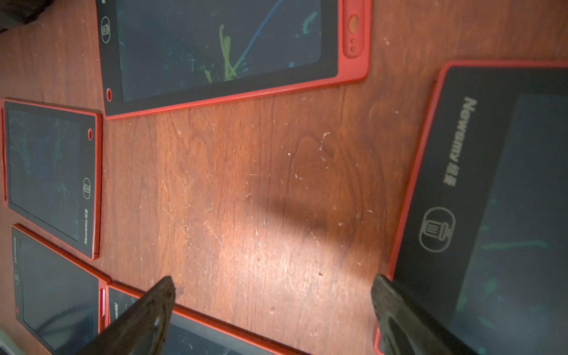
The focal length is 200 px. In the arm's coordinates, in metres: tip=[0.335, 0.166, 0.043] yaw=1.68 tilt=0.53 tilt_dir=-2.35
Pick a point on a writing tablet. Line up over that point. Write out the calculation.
Writing tablet: pixel (190, 53)
Spot straight below the gripper: (295, 259)
Error right in the image: about -0.077 m
Error up in the image: about 0.128 m
Image right, in the arm's axes = (cos(yaw), sin(yaw)) = (cos(1.68), sin(1.68)) = (-0.109, 0.994)
Image up, in the arm's axes = (-sin(yaw), cos(yaw)) = (-0.994, -0.109)
Move = error right * image right + error up * image up = -0.077 * (-0.109, 0.994) + 0.128 * (-0.994, -0.109) = (-0.119, -0.090) m
Goal = tip + move = (0.335, 0.166) + (-0.119, -0.090) = (0.216, 0.076) m
Length of the move = sqrt((-0.119)^2 + (-0.090)^2) = 0.149 m
Lined up to begin with (within 0.02 m)? 0.149 >= 0.02, so no
